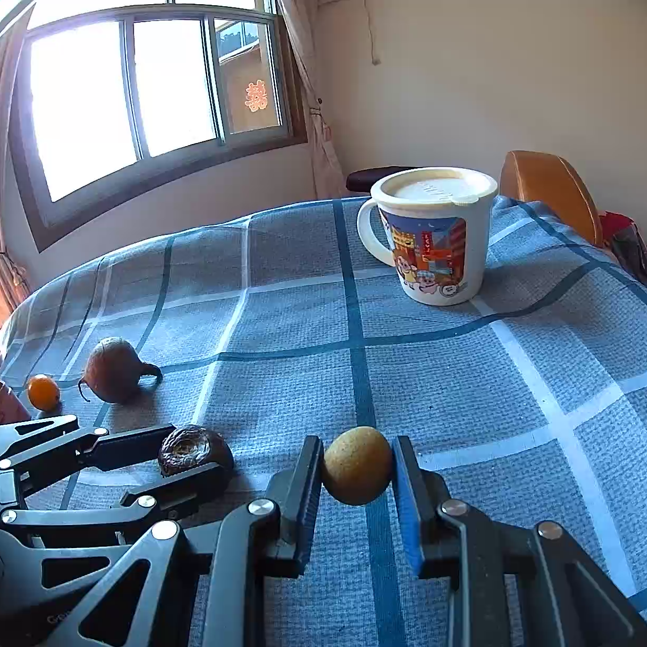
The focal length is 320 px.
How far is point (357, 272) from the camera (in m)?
0.310
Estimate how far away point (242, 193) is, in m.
1.590
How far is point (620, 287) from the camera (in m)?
0.160
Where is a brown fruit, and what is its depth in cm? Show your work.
Pixel: (357, 465)
Opposite edges: (333, 441), (382, 491)
Apparent span = √((382 - 333)² + (491 - 441)²) = 70 px
Actual span ≈ 2.5 cm
Depth = focal length · actual span / apparent span = 320 · 2.5 / 70 = 11.4 cm
